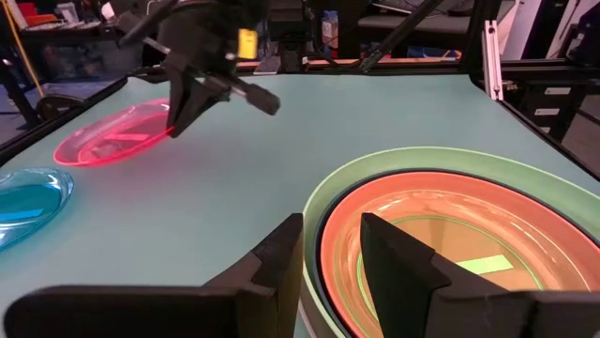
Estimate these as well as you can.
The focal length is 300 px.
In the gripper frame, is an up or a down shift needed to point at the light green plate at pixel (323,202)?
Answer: down
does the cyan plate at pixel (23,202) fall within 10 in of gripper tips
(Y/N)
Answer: N
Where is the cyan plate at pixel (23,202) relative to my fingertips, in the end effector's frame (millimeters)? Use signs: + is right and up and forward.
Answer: (-318, -88, 202)
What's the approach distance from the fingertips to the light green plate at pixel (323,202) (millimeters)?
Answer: 140
